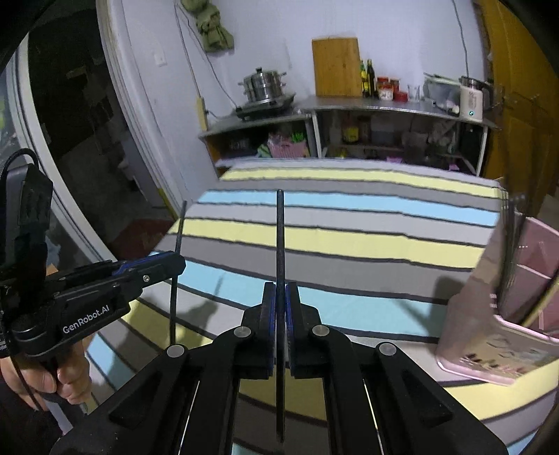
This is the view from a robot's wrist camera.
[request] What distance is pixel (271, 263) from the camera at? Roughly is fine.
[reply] Approx. 30 cm.
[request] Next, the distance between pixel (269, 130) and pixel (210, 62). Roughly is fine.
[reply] Approx. 74 cm.
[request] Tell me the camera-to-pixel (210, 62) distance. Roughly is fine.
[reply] Approx. 114 cm.
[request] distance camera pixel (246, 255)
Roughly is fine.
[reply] Approx. 33 cm.
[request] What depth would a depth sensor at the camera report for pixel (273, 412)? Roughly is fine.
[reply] Approx. 16 cm.
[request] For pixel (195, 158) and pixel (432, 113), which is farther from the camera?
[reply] Pixel (195, 158).
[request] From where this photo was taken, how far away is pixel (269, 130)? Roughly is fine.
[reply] Approx. 126 cm.
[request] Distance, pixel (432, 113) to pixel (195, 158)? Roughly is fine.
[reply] Approx. 142 cm.
